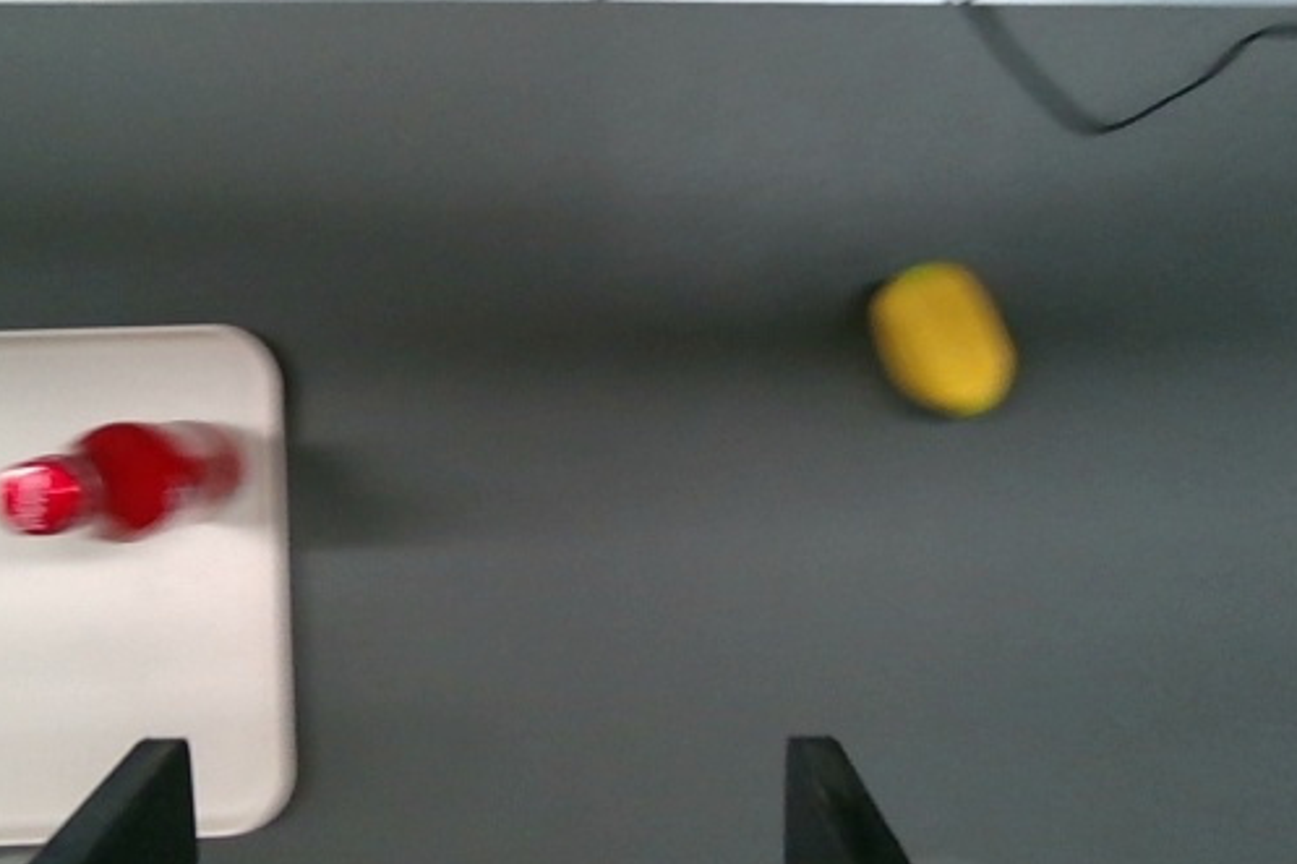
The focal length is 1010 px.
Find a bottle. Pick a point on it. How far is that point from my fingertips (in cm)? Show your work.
Where the fingertips would meet: at (479, 756), depth ≈ 15.5 cm
Bottle: at (126, 476), depth ≈ 39.9 cm
Forward = object depth - fingertip depth = 39.9 - 15.5 = 24.4 cm
Right of the fingertips ≈ -15.5 cm
Down from the fingertips ≈ -2.7 cm
Straight-line distance = √(forward² + right² + down²) = √(24.4² + (-15.5)² + (-2.7)²) = 29.0 cm
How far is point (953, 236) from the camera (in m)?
0.56
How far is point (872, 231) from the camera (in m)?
0.55
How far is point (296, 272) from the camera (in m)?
0.54
